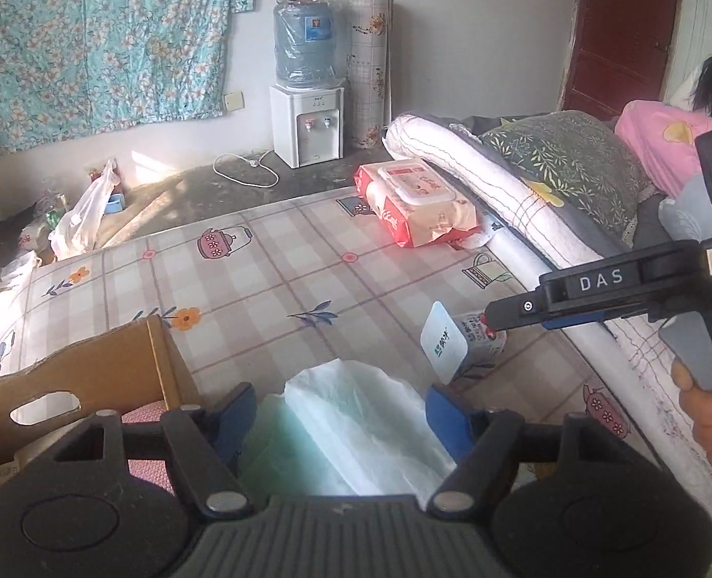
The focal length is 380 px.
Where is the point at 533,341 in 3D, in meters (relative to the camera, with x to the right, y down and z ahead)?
(0.197, 0.057, 0.391)

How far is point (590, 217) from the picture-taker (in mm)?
435

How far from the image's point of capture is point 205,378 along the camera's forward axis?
1.160 feet

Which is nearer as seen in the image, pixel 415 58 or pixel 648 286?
pixel 648 286

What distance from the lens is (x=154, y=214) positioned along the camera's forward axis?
1.44 meters

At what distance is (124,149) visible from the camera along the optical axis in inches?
57.24

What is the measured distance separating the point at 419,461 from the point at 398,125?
1.868 feet

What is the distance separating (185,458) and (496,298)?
42.1 centimetres

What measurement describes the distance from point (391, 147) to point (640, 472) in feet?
2.13

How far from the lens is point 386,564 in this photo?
45 millimetres

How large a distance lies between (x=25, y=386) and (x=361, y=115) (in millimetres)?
1799

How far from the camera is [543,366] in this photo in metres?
0.37

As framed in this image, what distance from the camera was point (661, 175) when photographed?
0.60 metres

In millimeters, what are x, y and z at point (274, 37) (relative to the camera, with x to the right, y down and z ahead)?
(-362, -1154, 1456)

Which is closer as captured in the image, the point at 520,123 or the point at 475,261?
the point at 475,261

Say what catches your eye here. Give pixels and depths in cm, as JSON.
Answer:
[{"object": "carton", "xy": [466, 344], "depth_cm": 32.3}, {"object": "checked bed sheet", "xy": [259, 283], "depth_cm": 45.1}, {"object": "rolled white quilt", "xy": [466, 164], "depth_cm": 52.1}, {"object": "leaf-print pillow", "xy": [568, 164], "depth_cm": 51.2}, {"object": "cardboard box", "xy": [79, 360], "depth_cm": 23.8}]

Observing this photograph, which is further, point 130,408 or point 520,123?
point 520,123

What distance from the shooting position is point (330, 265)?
1.562 feet
